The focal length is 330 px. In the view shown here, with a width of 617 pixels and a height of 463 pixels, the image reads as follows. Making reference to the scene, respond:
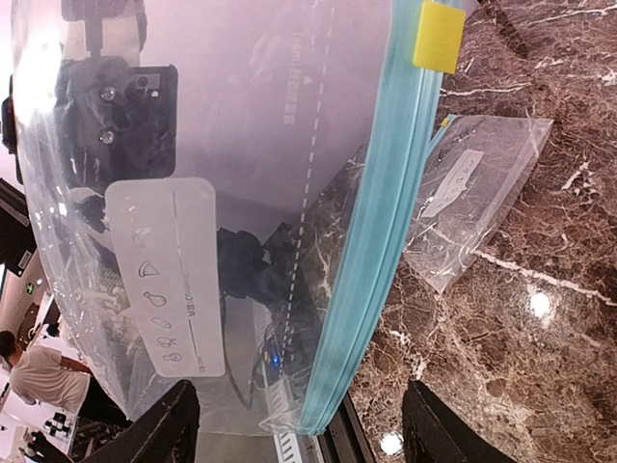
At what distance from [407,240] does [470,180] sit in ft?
0.339

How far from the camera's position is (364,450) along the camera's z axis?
263 mm

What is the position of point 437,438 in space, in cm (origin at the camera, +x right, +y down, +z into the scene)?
(3.4, 5.1, 6.6)

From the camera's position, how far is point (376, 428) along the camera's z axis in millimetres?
270

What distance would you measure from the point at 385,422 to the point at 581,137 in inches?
13.39

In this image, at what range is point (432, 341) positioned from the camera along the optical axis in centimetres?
28.1

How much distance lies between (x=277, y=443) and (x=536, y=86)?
21.77 inches

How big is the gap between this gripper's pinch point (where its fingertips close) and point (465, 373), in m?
0.208

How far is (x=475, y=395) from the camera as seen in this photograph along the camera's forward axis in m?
0.216

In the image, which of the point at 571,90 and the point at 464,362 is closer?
the point at 464,362

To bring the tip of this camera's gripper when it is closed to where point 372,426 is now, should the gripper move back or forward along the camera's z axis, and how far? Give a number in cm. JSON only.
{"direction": "forward", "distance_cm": 18.2}

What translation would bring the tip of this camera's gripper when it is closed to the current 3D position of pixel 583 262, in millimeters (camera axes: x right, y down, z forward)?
(225, -28, 100)

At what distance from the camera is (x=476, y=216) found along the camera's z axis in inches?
12.21

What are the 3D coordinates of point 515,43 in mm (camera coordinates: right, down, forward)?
(334, -291, 379)

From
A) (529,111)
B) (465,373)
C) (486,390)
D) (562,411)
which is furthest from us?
(529,111)

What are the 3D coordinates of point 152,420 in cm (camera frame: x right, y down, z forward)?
(-3.6, 4.6, 6.7)

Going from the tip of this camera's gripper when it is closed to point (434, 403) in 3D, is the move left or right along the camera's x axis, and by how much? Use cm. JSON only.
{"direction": "right", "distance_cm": 3.6}

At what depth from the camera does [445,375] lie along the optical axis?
24.9 cm

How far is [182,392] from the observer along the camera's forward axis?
8.3 cm

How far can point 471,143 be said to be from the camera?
0.367 metres

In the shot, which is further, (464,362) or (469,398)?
(464,362)

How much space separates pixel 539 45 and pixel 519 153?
21.6cm

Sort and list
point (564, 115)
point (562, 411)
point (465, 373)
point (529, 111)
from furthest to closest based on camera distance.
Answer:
point (529, 111) → point (564, 115) → point (465, 373) → point (562, 411)

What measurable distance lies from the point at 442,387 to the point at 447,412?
21.3 centimetres

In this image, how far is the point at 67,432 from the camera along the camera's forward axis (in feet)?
7.425

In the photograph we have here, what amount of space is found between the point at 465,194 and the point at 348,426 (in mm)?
280

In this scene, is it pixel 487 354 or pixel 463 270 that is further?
pixel 463 270
